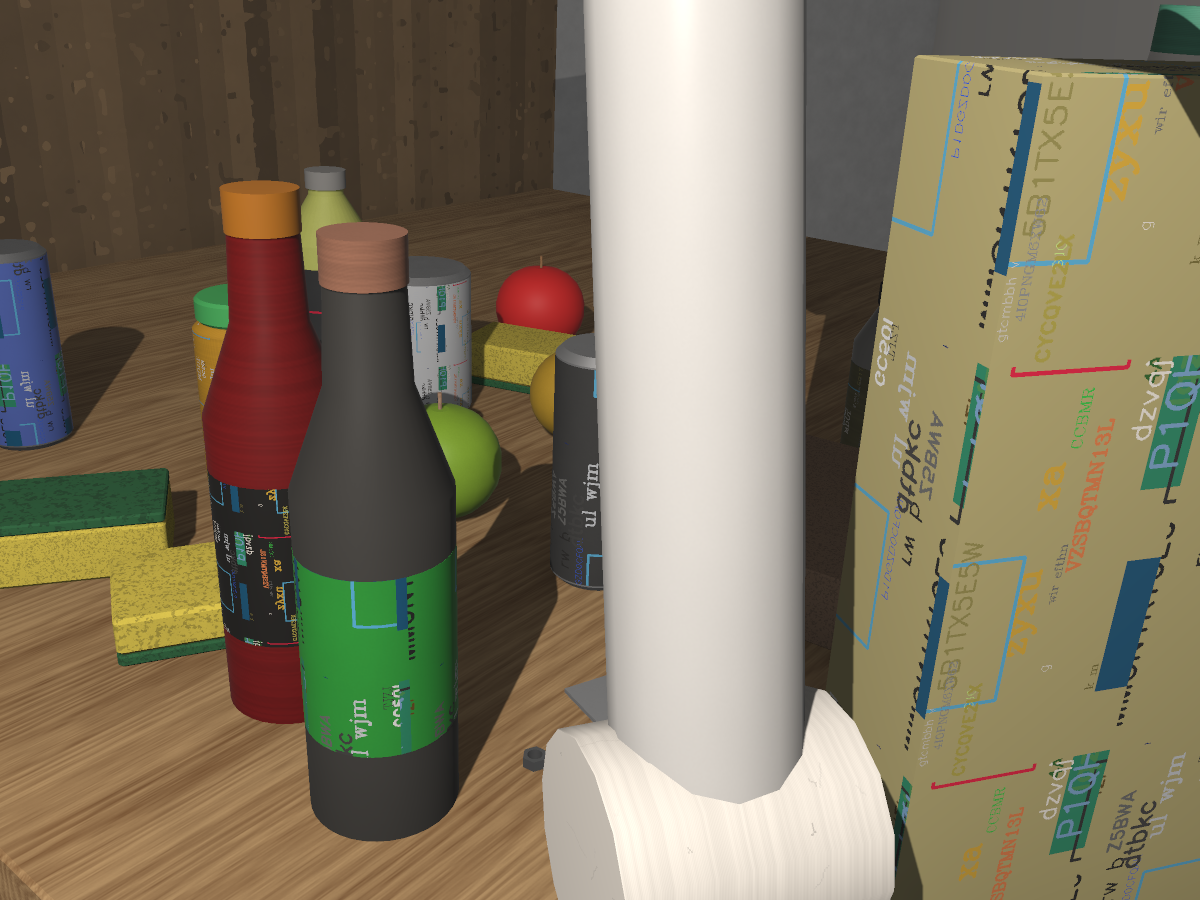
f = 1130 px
Operator: Estimate the distance between the camera and the nut at x=534, y=758.
A. 226 millimeters B. 1052 millimeters C. 487 millimeters D. 104 millimeters
Robot: C
Operator: Estimate the distance between the camera and the point at x=282, y=454.
A. 237 millimeters B. 453 millimeters
Robot: B
Operator: Estimate the distance between the camera and the bottle at x=374, y=558.
A. 257 millimeters B. 390 millimeters
Robot: B
